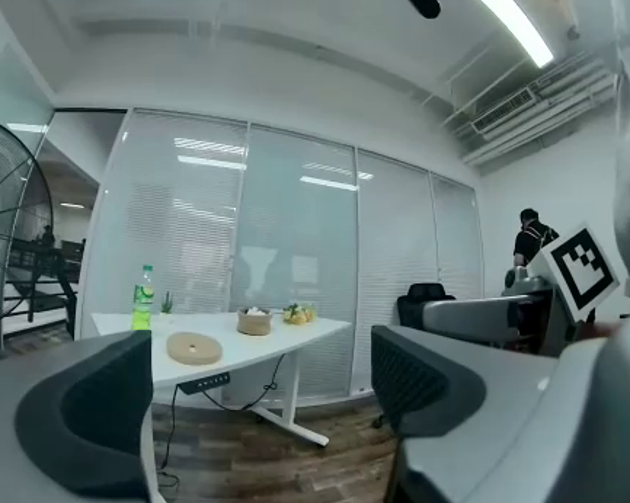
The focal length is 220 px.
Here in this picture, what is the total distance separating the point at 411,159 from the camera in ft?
8.084

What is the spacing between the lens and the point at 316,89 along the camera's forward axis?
2030 millimetres

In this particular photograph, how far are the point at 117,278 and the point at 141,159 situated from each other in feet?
3.174

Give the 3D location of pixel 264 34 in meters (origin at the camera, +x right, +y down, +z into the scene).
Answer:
(-0.450, -2.402, 1.701)

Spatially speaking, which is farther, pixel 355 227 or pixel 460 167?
pixel 460 167

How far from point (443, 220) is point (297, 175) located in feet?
6.205

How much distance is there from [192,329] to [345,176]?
181.0 centimetres

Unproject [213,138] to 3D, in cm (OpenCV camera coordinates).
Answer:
(-83.6, -95.2, 156.0)

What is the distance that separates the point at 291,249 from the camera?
175.5cm

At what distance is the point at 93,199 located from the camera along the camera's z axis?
45.06 inches

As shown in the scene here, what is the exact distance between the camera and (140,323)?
53.0cm

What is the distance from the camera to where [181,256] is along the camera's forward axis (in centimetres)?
140.0

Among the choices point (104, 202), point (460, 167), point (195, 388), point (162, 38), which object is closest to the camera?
point (195, 388)

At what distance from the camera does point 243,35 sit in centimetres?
167.5

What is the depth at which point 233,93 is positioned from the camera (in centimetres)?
164.9

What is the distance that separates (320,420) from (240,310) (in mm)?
1224

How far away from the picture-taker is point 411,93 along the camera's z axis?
2633 millimetres

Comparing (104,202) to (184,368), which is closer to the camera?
(184,368)

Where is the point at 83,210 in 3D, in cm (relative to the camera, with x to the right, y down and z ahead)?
(-179.8, -28.0, 112.3)

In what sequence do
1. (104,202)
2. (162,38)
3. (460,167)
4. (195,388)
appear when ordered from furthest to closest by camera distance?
(460,167) > (162,38) > (104,202) > (195,388)

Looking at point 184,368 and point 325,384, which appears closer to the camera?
point 184,368

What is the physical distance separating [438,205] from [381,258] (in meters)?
1.164

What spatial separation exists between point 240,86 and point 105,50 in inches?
66.27
